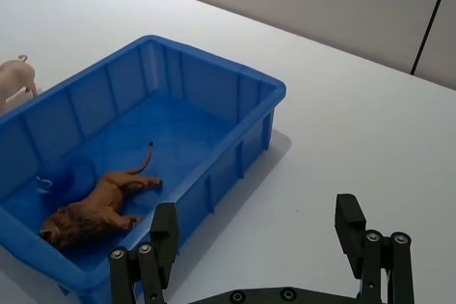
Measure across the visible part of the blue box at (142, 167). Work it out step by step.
Real size: about 18.0 cm
Edges: (57, 85), (200, 222)
Apparent size = sqrt((200 - 57)^2 + (222 - 85)^2) = 198 px
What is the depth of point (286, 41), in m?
0.57
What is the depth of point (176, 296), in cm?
27.6
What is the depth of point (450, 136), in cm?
42.5
